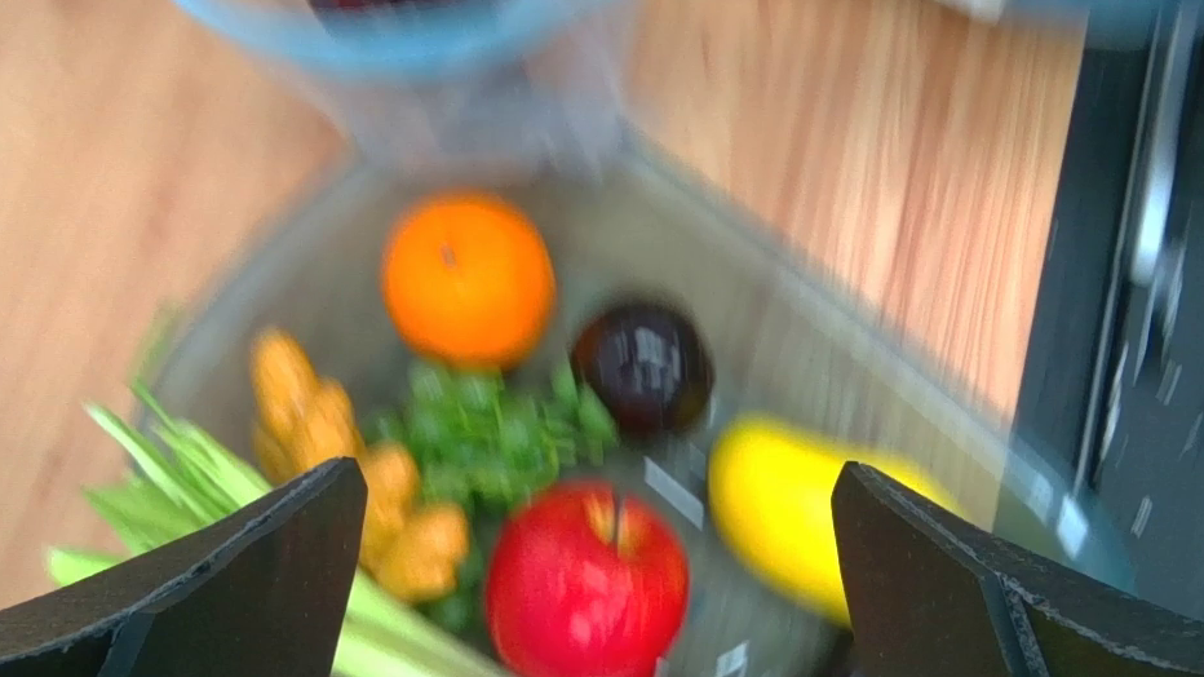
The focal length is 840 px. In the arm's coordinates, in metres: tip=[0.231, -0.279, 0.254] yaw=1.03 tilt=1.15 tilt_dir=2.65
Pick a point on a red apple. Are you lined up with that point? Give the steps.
Red apple: at (587, 588)
Spot straight below the gripper: (653, 554)
Error right in the picture ≈ -0.024 m
Error up in the picture ≈ -0.013 m
Picture right, in the arm's axes = (cos(yaw), sin(yaw)) = (cos(1.03), sin(1.03)) = (0.515, 0.857)
Picture up, in the arm's axes = (-sin(yaw), cos(yaw)) = (-0.857, 0.515)
Move = error right * picture right + error up * picture up = -0.024 * (0.515, 0.857) + (-0.013) * (-0.857, 0.515) = (-0.001, -0.027) m
Goal = tip + move = (0.231, -0.279) + (-0.001, -0.027) = (0.230, -0.306) m
Distance to move = sqrt((-0.001)^2 + (-0.027)^2) = 0.027 m
Lined up (within 0.02 m)? 0.027 >= 0.02, so no
